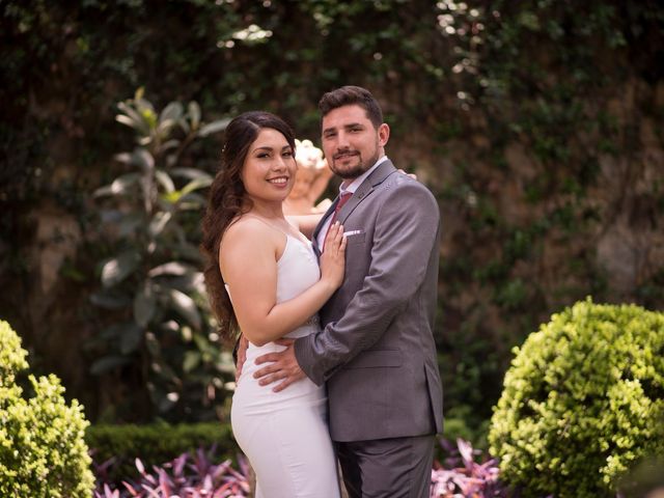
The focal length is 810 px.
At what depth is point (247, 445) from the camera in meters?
2.42

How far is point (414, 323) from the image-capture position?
2.44m

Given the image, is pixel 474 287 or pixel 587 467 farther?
pixel 474 287

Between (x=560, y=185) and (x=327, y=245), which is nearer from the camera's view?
(x=327, y=245)

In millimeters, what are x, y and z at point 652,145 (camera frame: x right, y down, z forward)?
(2496, -805, 6355)

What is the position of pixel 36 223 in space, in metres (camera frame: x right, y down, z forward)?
(-2.11, -0.18, 5.83)

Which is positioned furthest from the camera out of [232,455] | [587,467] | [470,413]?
[470,413]

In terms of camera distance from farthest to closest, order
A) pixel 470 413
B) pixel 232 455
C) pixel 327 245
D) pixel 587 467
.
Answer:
pixel 470 413 → pixel 232 455 → pixel 587 467 → pixel 327 245

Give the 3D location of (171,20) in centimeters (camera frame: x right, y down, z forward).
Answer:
(-118, -169, 602)

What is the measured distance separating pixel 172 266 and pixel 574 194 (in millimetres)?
3050

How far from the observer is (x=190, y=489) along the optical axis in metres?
3.37

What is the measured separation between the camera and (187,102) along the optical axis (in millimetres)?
6012

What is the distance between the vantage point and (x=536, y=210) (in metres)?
6.18

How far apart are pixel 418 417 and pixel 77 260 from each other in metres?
4.00

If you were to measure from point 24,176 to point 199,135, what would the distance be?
1.34m

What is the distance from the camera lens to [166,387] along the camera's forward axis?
520cm

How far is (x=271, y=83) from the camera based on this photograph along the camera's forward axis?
19.6 feet

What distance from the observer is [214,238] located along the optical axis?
2.50 meters

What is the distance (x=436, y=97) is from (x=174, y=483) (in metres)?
3.61

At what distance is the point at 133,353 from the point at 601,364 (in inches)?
124

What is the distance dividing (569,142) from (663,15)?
1.21 m

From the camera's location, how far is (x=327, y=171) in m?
3.49
